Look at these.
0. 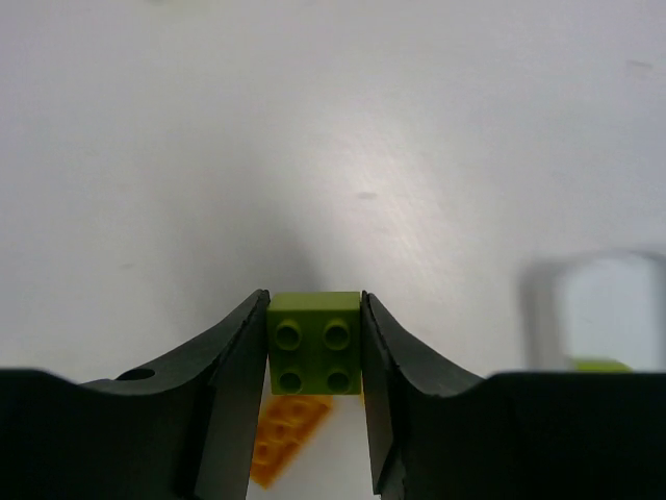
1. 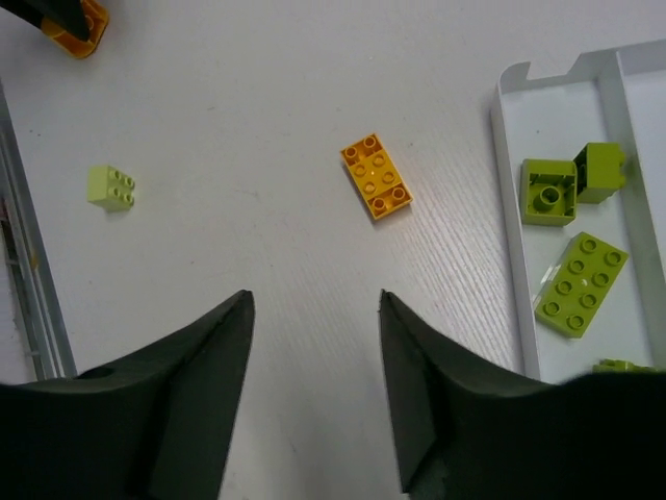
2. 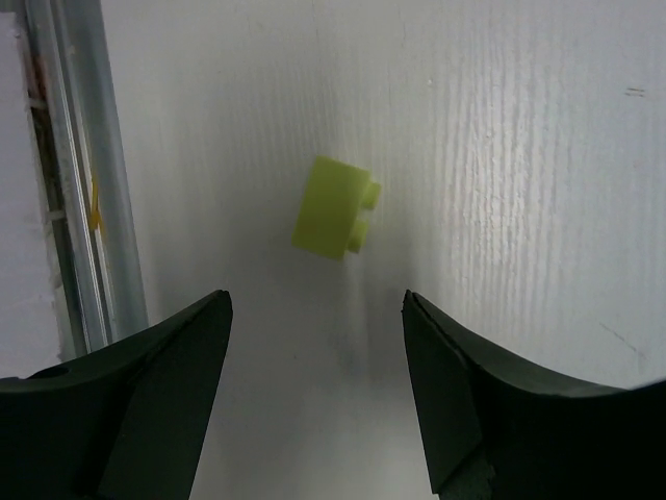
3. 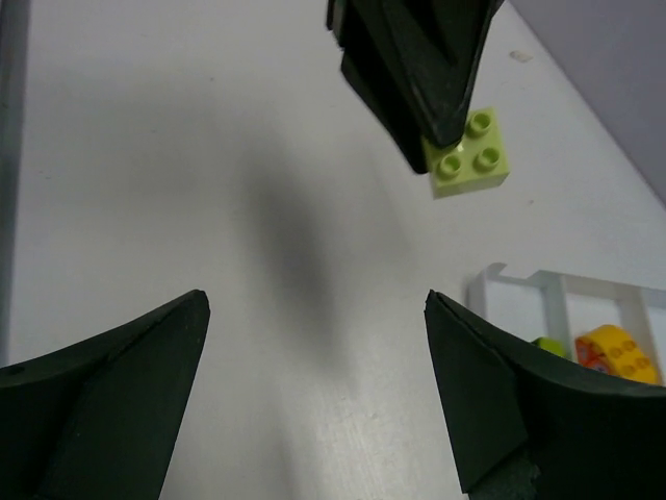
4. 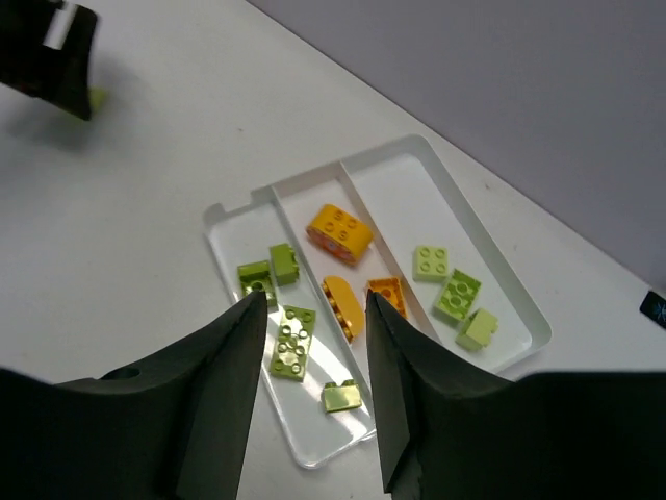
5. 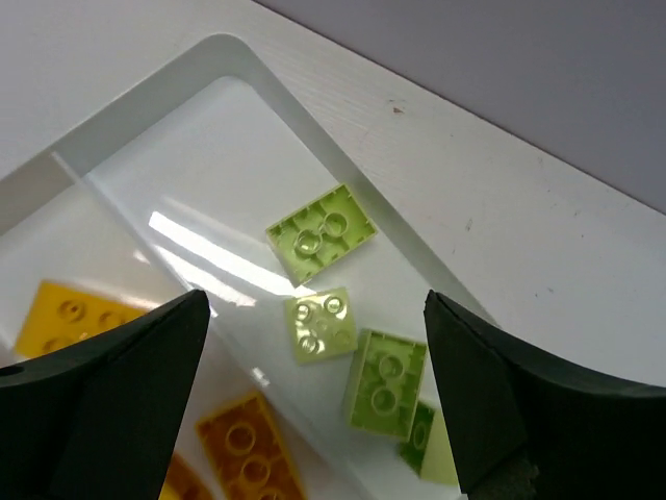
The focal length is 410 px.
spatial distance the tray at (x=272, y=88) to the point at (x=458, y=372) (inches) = 6.9
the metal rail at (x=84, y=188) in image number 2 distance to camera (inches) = 7.3
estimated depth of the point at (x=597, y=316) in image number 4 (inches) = 16.8
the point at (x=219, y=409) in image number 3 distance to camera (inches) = 12.8
